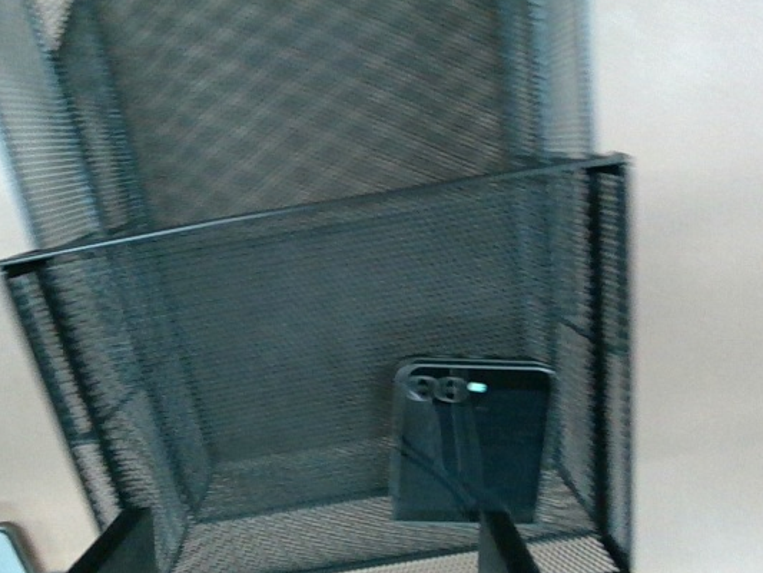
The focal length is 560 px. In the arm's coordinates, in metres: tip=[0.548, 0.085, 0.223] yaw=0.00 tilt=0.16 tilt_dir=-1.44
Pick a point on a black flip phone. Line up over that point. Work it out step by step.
Black flip phone: at (468, 439)
Spot straight below the gripper: (332, 322)
Gap right in the picture: about 0.065 m
Gap up in the picture: about -0.020 m
Picture right, in the arm's axes = (cos(yaw), sin(yaw)) = (cos(0.00), sin(0.00)) = (1.000, 0.000)
Picture up, in the arm's axes = (-sin(yaw), cos(yaw)) = (0.000, 1.000)
Move = gap right * picture right + gap up * picture up = 0.065 * (1.000, 0.000) + (-0.020) * (0.000, 1.000) = (0.065, -0.020) m
Goal = tip + move = (0.548, 0.085) + (0.065, -0.020) = (0.613, 0.065) m
Distance to move = sqrt(0.065^2 + (-0.020)^2) = 0.068 m
Lined up already (within 0.02 m)? 0.068 >= 0.02, so no
